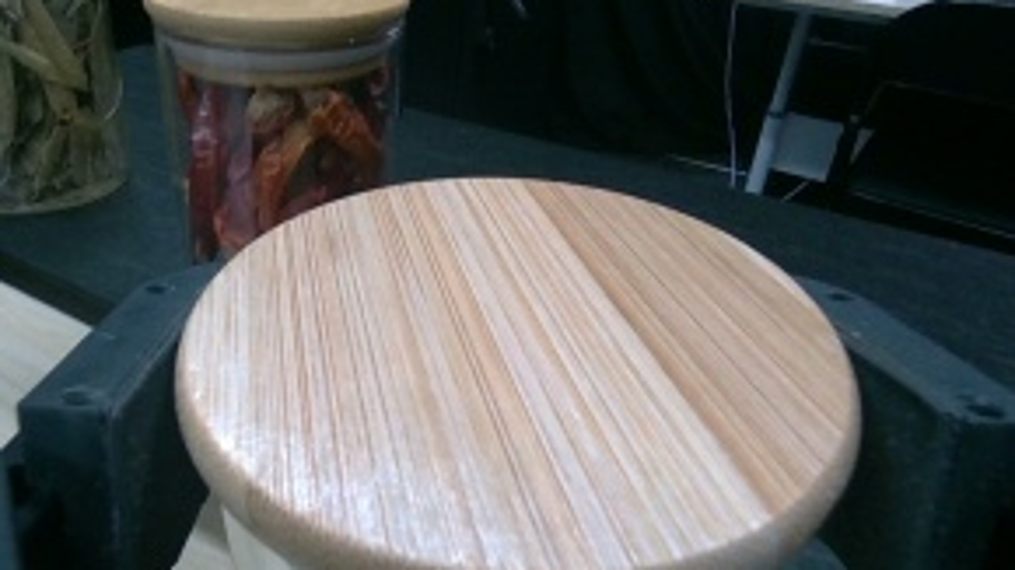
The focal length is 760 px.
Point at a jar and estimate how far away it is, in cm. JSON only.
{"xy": [274, 33], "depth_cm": 17.2}
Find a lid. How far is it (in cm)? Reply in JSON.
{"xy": [516, 393], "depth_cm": 5.9}
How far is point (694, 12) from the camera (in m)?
2.038
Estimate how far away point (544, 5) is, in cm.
203.5
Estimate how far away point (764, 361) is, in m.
0.062
